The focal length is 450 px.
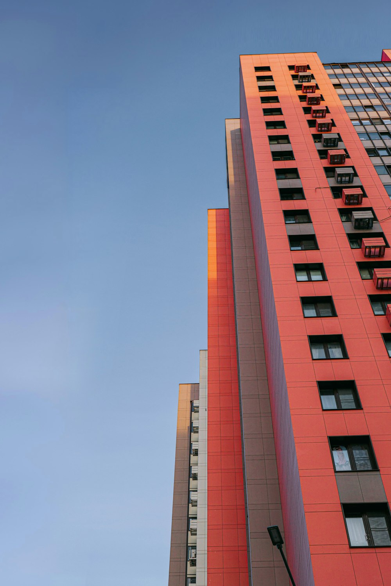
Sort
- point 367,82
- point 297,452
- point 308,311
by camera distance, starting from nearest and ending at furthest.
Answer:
point 297,452
point 308,311
point 367,82

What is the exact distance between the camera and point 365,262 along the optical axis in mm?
37500

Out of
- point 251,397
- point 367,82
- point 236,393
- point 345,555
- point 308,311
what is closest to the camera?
point 345,555

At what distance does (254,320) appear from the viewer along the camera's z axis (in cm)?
5162

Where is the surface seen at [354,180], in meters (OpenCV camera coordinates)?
(16.46, -11.68, 46.31)

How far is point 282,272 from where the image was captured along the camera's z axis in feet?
124

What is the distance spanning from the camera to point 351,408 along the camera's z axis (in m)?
28.4

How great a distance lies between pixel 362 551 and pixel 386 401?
9.36 m

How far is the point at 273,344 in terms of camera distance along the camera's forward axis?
3791 centimetres

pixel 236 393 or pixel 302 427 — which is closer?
pixel 302 427

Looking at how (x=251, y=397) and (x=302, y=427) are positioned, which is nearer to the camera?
(x=302, y=427)

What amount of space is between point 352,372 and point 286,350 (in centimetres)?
466

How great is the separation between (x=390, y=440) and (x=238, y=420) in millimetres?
26410

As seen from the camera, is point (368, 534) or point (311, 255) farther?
point (311, 255)

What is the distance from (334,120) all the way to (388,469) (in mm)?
44715

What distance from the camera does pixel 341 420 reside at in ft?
90.4

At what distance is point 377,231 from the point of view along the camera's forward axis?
4012cm

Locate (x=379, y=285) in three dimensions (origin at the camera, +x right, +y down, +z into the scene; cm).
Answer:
(1449, -60, 3522)

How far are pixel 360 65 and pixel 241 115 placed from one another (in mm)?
21589

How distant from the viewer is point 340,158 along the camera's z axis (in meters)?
47.6

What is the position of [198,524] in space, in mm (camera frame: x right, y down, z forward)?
(358, 25007, 48188)

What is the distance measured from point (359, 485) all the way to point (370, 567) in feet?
13.5

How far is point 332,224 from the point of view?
136 feet
